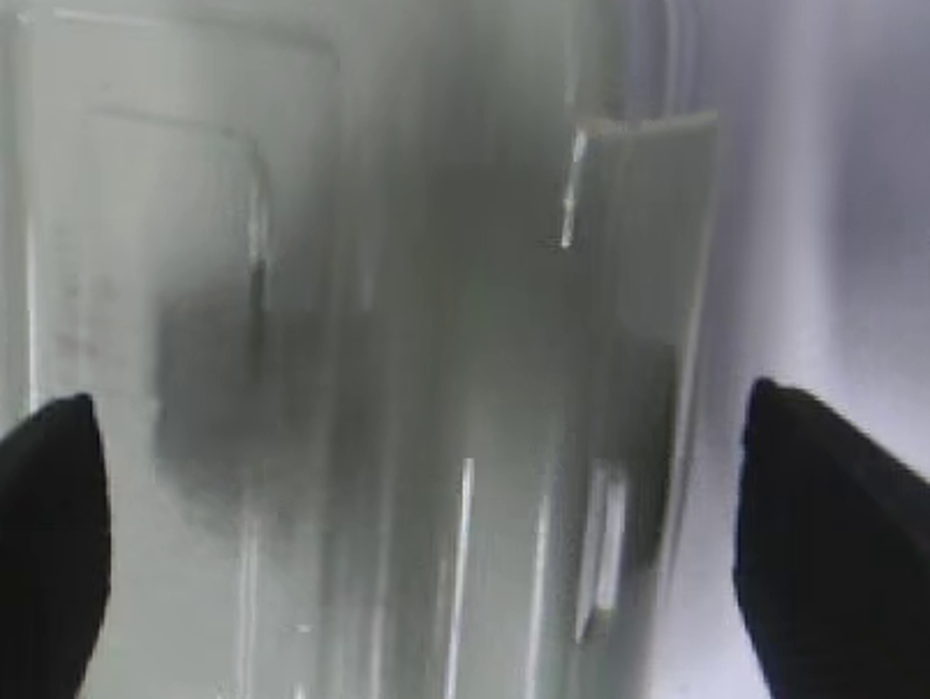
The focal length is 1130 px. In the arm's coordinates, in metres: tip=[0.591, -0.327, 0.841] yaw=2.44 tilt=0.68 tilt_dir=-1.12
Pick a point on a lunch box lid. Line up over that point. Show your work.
Lunch box lid: at (313, 299)
Going straight down, the gripper lands at: (419, 469)
Gap right in the image ≈ -0.005 m
Gap up in the image ≈ 0.020 m
Image right, in the arm's axes = (cos(yaw), sin(yaw)) = (cos(2.44), sin(2.44)) = (-0.764, 0.645)
Image up, in the arm's axes = (-sin(yaw), cos(yaw)) = (-0.645, -0.764)
Move = gap right · image right + gap up · image up = -0.005 · (-0.764, 0.645) + 0.020 · (-0.645, -0.764) = (-0.009, -0.019) m
New position = tip + move = (0.591, -0.327) + (-0.009, -0.019) = (0.582, -0.346) m
Distance to move = √((-0.009)² + (-0.019)²) = 0.021 m
Lined up before the move (within 0.02 m)? 0.021 ≥ 0.02, so no
